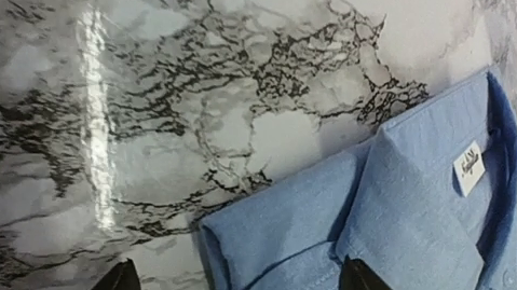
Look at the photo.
<question>How far should the fingers shift up or down, in the wrist frame, to be in line with the light blue shirt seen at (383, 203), in mm? Roughly is fine.</question>
<answer>The gripper's vertical error to the light blue shirt, expressed in its own frame, is 3 mm up.</answer>
<question>Checking alignment with the light blue shirt: does the arm go left or right?</question>
<answer>The light blue shirt is positioned to the gripper's right.</answer>
<question>What about the small white label, within 60 mm of the jaw tips?</question>
<answer>No.</answer>
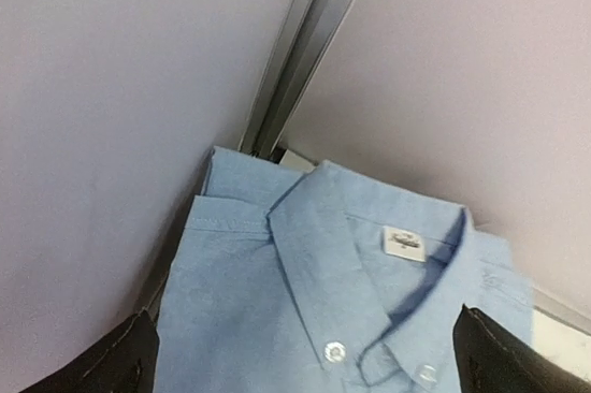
<question>How far should the fingers shift up or down, in the wrist frame, to be in line with the button seen at (334, 350), in mm? Roughly is fine.</question>
<answer>The gripper's vertical error to the button seen at (334, 350), expressed in its own frame, is 96 mm down.</answer>
<question>Checking alignment with the button seen at (334, 350): does the arm go left or right?</question>
<answer>The button seen at (334, 350) is positioned to the gripper's right.</answer>
<question>What about the light blue shirt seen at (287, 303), within 70 mm of the jaw tips?</question>
<answer>No.</answer>
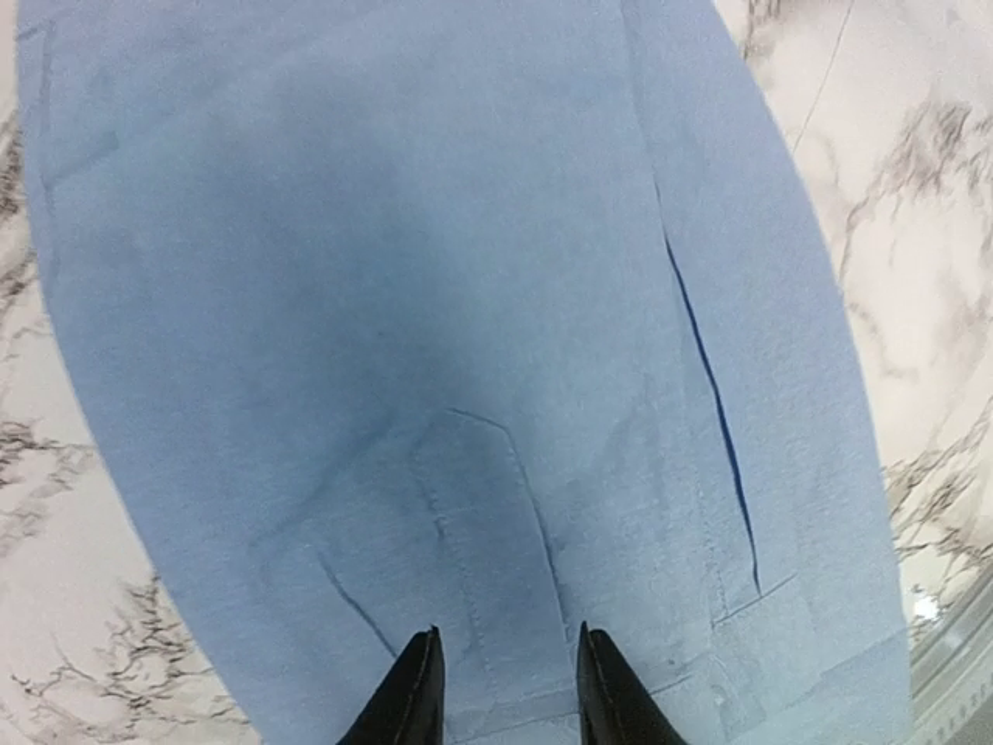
<question>How far should the fingers shift up or down, in the wrist frame, to be in line with the cloth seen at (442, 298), in mm? Roughly is fine.</question>
<answer>The gripper's vertical error to the cloth, expressed in its own frame, is 46 mm up.</answer>
<question>Checking alignment with the cloth: does the arm go left or right?</question>
<answer>The cloth is positioned to the gripper's left.</answer>
